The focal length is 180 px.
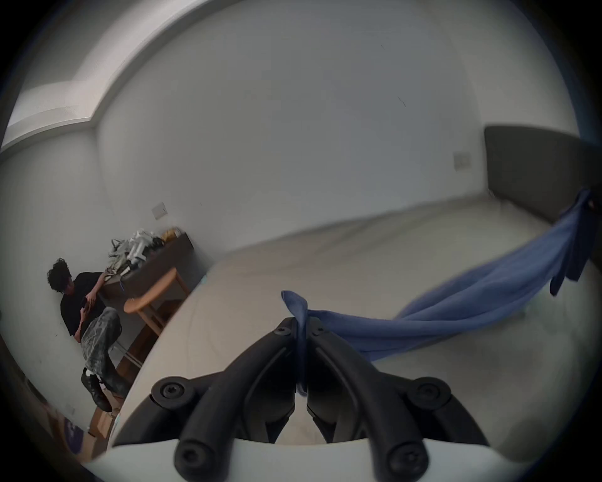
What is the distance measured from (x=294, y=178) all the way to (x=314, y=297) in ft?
2.126

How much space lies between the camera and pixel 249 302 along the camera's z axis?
0.631 m

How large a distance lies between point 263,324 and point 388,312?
0.369m

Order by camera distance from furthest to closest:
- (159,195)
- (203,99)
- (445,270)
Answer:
(159,195) → (203,99) → (445,270)

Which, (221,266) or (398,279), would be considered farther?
(221,266)

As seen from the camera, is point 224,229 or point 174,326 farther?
point 224,229

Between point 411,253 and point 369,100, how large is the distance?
2.616 feet

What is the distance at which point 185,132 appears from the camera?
2.740ft

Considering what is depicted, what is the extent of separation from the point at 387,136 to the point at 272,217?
0.812 metres

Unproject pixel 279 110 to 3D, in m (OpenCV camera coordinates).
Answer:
(-0.112, -0.694, 0.772)

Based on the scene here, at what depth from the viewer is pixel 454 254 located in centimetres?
48.6

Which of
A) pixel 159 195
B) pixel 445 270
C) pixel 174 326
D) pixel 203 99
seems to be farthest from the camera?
pixel 159 195

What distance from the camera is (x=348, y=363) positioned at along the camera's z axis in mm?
62

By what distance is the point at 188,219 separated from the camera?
3.633 ft

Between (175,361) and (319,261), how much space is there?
27.07 inches

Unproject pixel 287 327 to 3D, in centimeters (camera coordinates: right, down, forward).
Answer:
(-0.8, 5.0, 9.6)

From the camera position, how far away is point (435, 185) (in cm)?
85.3

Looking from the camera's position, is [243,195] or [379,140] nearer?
[379,140]

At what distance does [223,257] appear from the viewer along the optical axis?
1.113 metres

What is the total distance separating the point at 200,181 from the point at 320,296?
3.256 feet

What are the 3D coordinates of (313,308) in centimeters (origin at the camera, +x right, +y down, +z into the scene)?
(3.7, 20.5, 52.0)

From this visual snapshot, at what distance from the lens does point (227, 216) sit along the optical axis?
1.070 m

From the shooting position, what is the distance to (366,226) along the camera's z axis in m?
0.892
